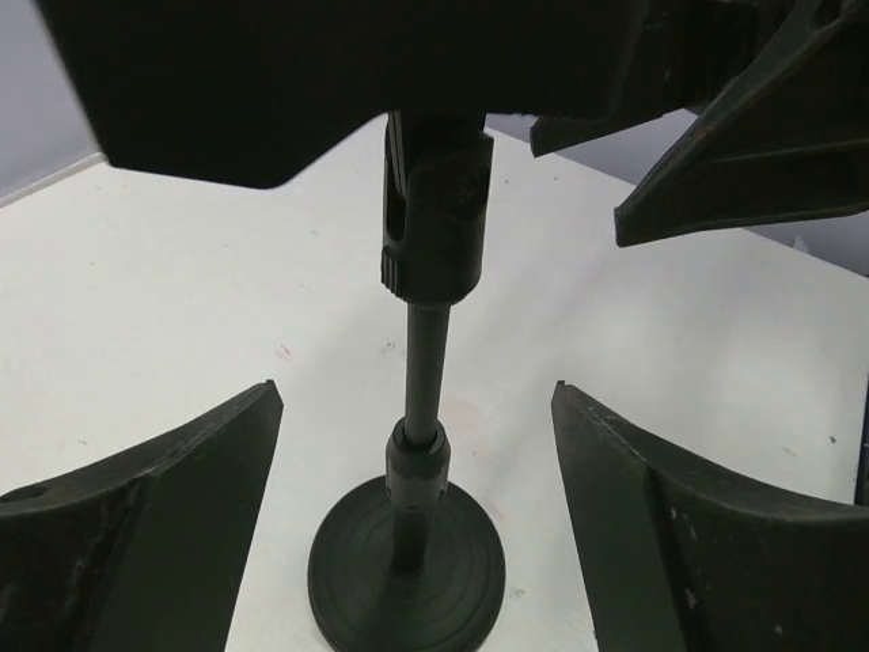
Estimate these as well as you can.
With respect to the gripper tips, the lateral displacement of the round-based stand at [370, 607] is 2.9 cm left.
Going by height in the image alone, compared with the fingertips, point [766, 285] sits higher.
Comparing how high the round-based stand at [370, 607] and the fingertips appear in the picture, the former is lower.
